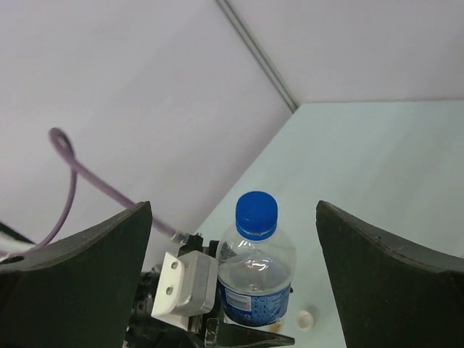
[request] What is the depth of the white cap at x=305, y=319 relative to the blue cap at x=257, y=206, as seen from the camera: closer or farther?
a) farther
b) closer
[reply] a
[request] Is the white cap at x=305, y=319 narrow enough to fit between gripper fingers opened all the way to 7 centimetres?
a) No
b) Yes
[reply] b
[request] Image-space vertical direction needed to move the blue cap at x=257, y=206 onto the white cap at x=305, y=319: up or down?
a) down
b) up
[reply] a
[request] Looking at this image, is the blue cap at x=257, y=206 too wide for a gripper whose fingers open to 4.1 centimetres?
a) No
b) Yes
[reply] a
